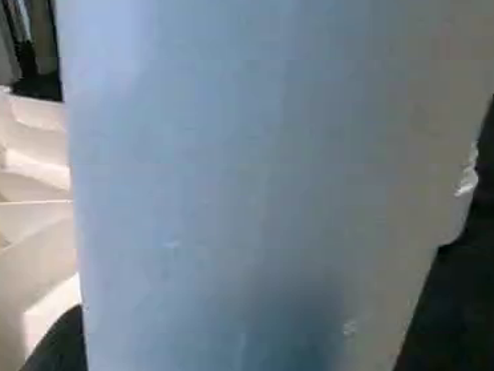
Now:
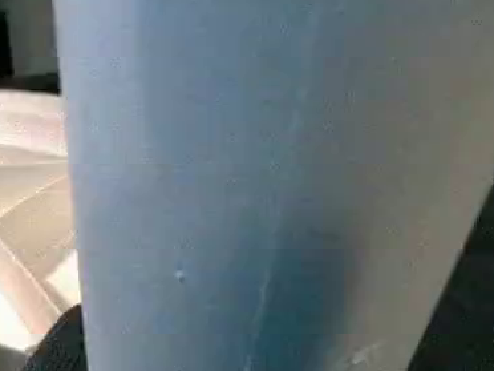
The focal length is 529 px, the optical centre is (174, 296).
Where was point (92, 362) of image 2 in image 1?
on the gripper
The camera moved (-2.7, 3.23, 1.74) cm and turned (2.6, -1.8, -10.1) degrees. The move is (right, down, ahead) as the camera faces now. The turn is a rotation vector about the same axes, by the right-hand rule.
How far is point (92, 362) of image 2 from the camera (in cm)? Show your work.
Same point in image 1: it moves with the camera, so can't triangulate
Estimated depth ≈ 6.8 cm
